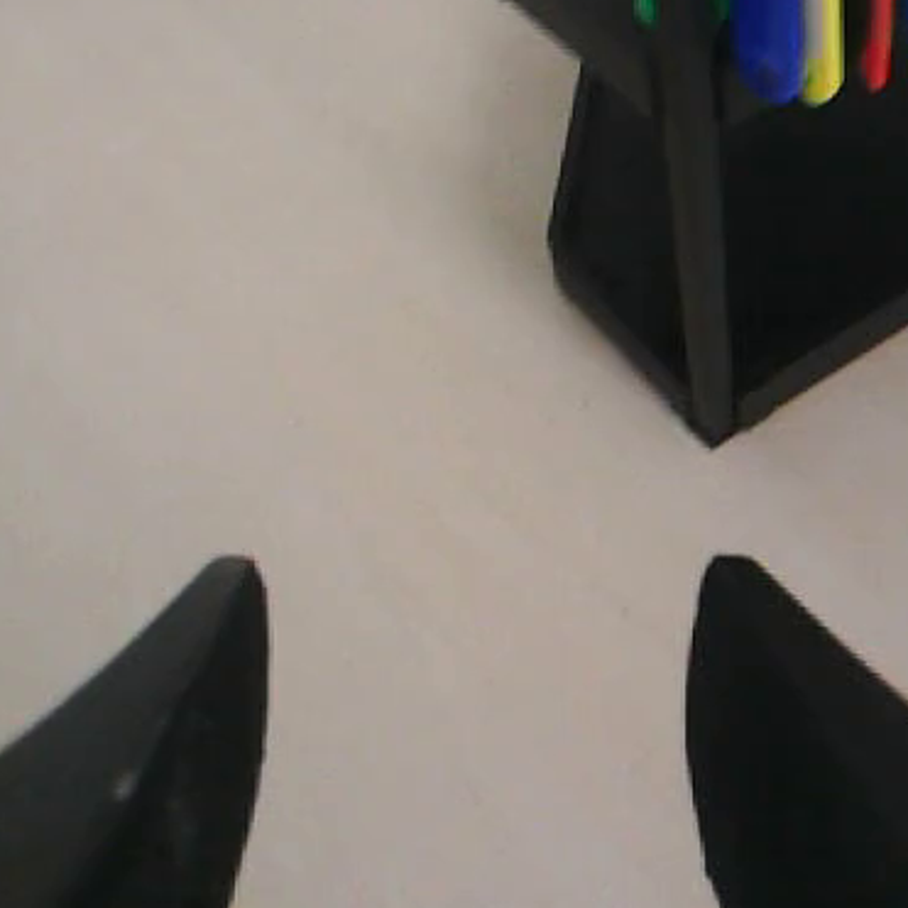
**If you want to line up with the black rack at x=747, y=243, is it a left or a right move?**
Right.

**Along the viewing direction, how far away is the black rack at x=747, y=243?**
0.470m.

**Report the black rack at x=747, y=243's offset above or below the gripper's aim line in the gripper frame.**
0.064m down.

